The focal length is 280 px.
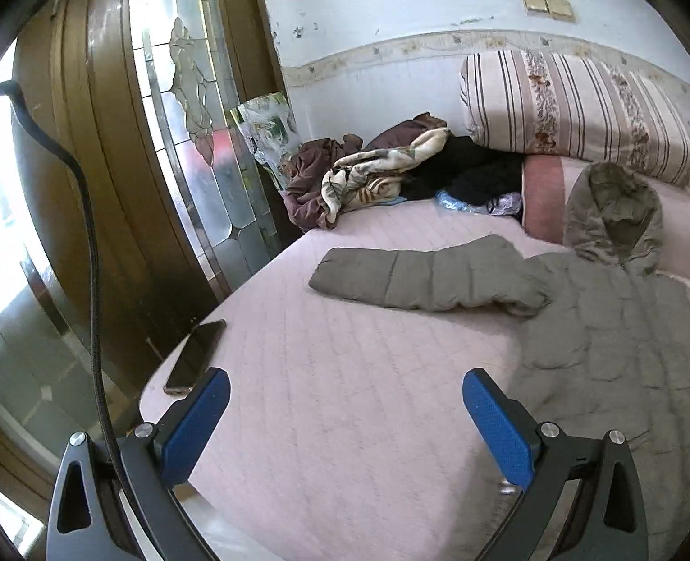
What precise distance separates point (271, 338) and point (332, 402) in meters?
0.156

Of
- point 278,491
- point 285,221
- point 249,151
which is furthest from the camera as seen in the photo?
point 285,221

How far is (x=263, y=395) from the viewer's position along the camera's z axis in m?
0.318

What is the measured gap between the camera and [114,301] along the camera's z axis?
56.2cm

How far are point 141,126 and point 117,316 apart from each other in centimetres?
53.5

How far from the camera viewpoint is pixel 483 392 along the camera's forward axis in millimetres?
84

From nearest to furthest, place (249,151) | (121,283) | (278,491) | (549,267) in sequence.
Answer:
(278,491) < (549,267) < (121,283) < (249,151)

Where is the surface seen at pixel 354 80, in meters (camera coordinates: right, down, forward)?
(0.034, -0.748, 0.845)

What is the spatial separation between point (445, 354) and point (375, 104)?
36.04 inches

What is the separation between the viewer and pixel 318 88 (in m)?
0.930

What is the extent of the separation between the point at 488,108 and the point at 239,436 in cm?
81.4

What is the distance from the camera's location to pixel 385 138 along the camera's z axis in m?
0.821

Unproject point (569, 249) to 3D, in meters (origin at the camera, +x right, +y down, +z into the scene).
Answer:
(0.527, -0.078, 0.492)

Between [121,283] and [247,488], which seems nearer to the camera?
[247,488]

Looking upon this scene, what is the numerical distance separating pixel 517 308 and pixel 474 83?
0.617 m

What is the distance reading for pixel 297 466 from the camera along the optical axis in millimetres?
233

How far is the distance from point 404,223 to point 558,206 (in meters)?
0.394

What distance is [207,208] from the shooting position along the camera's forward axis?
805mm

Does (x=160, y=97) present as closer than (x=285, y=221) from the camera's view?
Yes

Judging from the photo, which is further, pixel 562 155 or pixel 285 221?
pixel 285 221

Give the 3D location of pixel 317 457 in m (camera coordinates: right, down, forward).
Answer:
(-0.029, 0.179, 0.240)

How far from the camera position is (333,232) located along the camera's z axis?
0.686 m

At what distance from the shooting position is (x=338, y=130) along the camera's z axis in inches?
39.82
